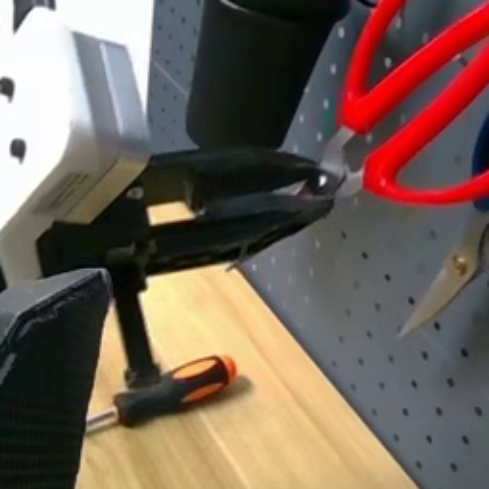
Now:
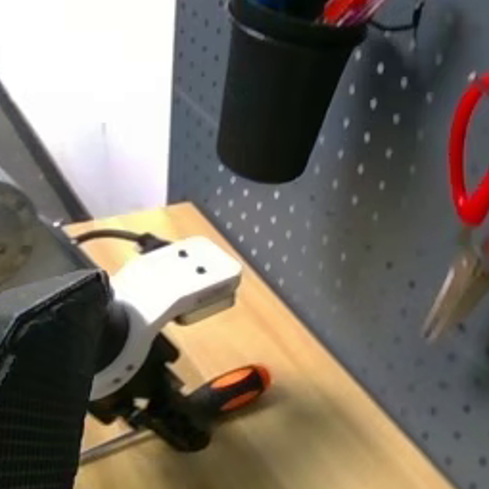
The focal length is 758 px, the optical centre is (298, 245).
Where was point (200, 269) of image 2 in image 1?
moved
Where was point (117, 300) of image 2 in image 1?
hidden
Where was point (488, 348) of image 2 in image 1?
[464, 348]
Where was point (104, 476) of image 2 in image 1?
hidden
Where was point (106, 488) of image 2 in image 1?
hidden
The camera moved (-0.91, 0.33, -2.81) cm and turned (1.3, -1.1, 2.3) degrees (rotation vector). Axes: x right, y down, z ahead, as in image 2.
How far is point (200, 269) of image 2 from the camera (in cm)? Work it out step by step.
Match in image 1: it moved, so can't triangulate
Estimated depth ≈ 45.2 cm
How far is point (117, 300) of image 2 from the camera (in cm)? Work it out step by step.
Match in image 1: hidden, so can't triangulate
Estimated depth ≈ 41.6 cm
